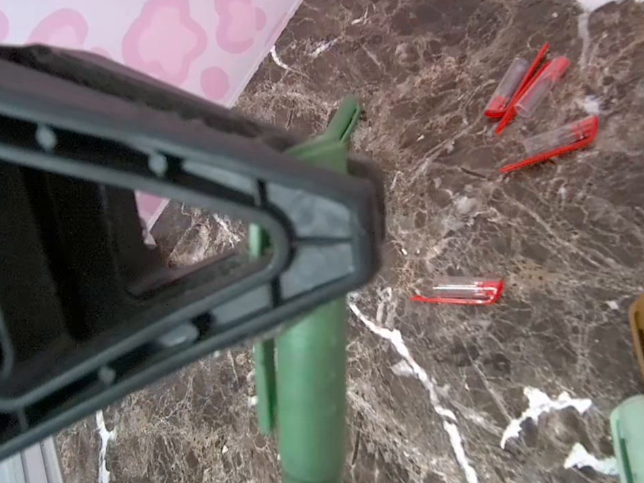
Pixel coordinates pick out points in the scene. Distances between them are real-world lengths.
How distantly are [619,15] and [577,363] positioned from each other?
0.18m

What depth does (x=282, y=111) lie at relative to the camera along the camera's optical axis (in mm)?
400

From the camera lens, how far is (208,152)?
0.07 m

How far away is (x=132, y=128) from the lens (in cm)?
6.3

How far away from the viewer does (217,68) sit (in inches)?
20.04

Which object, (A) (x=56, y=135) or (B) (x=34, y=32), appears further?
(B) (x=34, y=32)

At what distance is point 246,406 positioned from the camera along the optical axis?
12.36 inches

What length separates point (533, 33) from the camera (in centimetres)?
29.0

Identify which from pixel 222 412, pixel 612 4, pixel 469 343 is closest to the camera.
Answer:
pixel 469 343

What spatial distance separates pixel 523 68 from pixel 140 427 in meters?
0.37

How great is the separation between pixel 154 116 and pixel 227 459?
0.946 feet

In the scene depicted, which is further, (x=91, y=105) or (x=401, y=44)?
(x=401, y=44)

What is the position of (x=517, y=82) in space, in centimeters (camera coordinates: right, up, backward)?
(11.7, 8.9, -27.8)

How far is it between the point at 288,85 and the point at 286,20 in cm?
7.9

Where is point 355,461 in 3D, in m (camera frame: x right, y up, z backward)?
(0.018, -0.115, -0.258)

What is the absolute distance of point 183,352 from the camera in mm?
74

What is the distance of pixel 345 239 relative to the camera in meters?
0.07

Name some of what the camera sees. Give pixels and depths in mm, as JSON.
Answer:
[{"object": "dark green pen", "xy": [312, 414], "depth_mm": 80}, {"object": "pen cap", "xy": [315, 337], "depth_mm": 79}]
